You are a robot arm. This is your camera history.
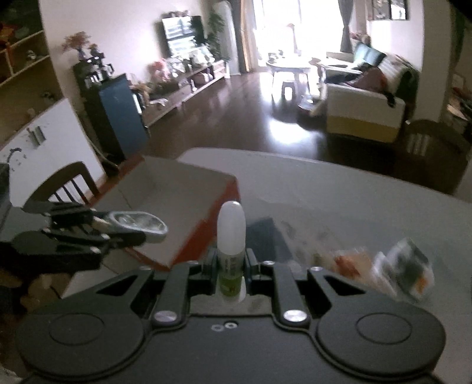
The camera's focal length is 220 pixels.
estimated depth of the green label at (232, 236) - 10 cm
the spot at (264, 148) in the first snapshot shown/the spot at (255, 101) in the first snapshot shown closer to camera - The spot at (264, 148) in the first snapshot shown
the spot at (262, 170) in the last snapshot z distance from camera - 59 cm
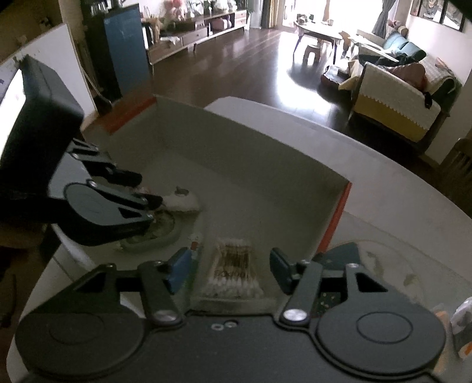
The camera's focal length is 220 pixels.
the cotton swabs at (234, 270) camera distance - 21 cm
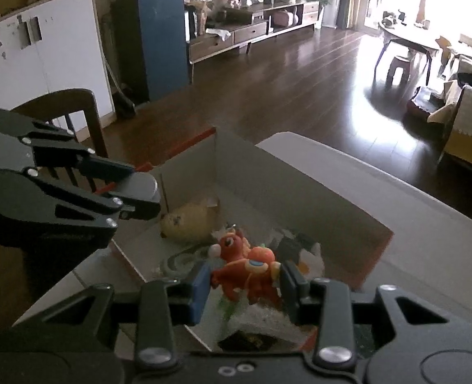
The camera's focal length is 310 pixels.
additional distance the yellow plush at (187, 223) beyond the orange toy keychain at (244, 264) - 25 cm
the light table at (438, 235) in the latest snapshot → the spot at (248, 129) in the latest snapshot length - 164 cm
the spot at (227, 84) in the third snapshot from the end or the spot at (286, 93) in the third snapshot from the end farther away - The spot at (227, 84) in the third snapshot from the end
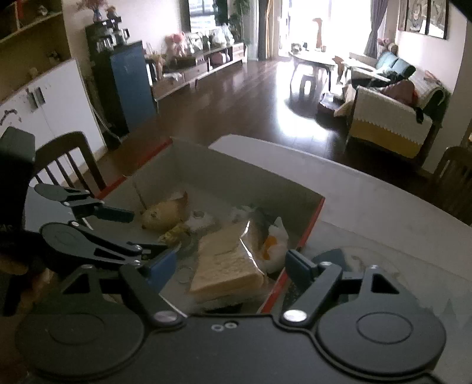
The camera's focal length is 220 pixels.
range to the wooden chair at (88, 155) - 71 cm
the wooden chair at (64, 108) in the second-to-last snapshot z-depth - 76 cm
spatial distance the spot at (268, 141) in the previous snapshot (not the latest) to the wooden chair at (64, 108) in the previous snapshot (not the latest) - 60 cm
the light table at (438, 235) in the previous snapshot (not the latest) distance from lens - 42 cm
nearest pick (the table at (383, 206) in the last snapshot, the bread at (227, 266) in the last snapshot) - The bread
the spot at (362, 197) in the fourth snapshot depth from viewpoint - 41 cm
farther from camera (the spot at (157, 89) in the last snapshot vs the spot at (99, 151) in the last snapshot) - The spot at (157, 89) in the last snapshot
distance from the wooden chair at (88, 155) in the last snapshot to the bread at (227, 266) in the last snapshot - 77 cm
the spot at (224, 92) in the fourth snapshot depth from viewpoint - 261 cm
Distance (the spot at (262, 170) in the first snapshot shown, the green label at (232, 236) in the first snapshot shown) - 50 cm
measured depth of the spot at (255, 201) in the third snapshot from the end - 31 cm
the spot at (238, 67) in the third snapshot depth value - 267 cm
